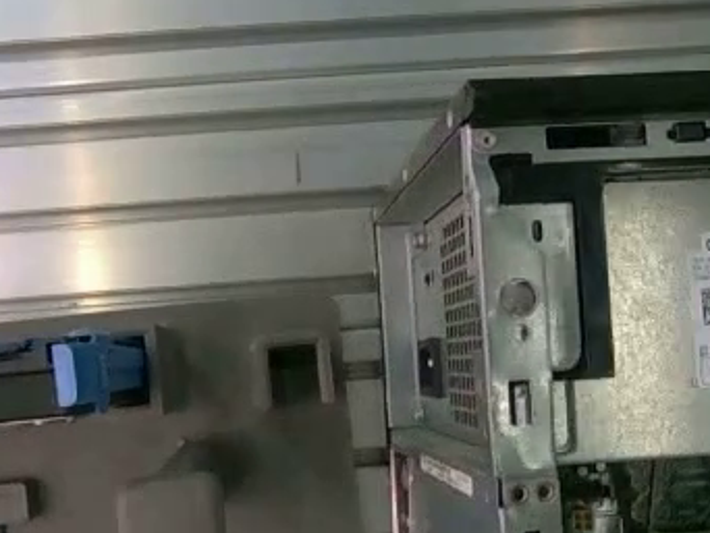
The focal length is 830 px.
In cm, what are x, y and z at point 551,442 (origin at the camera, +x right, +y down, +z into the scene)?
(4.9, 4.5, 21.1)

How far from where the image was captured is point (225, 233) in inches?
14.96

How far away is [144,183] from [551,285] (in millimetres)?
223

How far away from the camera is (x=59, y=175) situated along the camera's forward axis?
0.37 meters

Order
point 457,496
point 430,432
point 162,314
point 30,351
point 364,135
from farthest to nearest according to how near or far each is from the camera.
point 364,135 > point 162,314 > point 430,432 > point 457,496 > point 30,351

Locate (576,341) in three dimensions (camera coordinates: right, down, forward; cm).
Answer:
(5.6, 1.9, 21.7)

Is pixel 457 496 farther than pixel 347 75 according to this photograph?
No

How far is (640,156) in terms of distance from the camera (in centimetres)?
22.7

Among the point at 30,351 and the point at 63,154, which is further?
the point at 63,154

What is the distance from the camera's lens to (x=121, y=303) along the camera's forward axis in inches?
14.58

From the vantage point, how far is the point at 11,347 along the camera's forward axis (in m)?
0.21

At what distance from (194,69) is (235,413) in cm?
16.2

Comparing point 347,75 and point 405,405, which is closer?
point 405,405

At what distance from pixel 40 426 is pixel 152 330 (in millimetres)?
76

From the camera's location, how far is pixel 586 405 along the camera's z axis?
0.23m

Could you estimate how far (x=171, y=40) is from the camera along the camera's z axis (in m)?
0.39

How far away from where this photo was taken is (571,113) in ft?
0.73

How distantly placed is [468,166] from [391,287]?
15.7 cm

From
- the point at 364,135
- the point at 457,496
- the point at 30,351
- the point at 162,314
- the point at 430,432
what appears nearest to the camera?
the point at 30,351

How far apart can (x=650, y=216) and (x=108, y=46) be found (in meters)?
0.26

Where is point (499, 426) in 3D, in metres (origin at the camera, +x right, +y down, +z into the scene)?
(0.036, 0.040, 0.210)

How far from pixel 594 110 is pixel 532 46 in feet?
0.64

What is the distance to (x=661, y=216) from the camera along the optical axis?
0.768 ft
